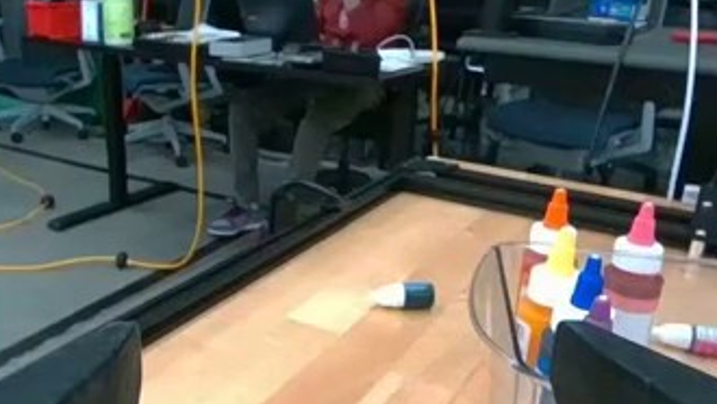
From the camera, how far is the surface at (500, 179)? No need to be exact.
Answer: That's 88 cm.
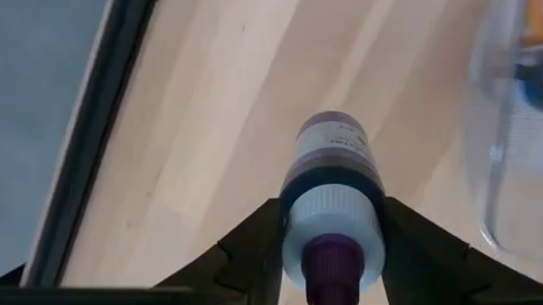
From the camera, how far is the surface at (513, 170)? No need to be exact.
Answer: That's 26 cm.
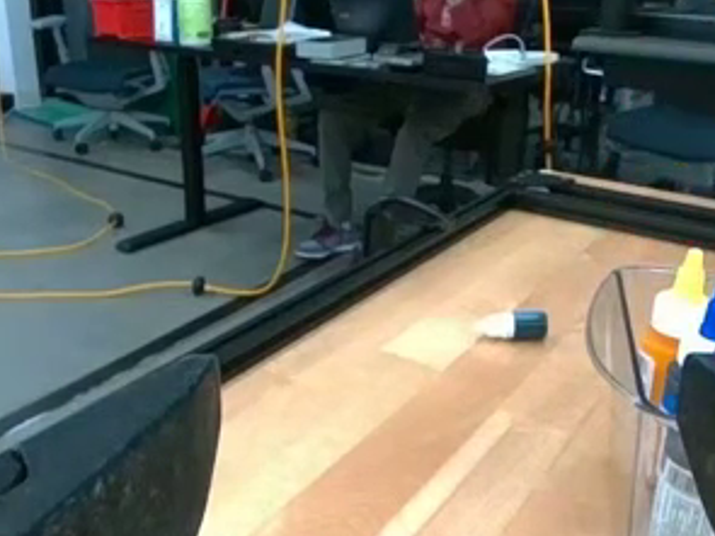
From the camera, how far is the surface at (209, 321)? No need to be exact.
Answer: That's 249 cm.
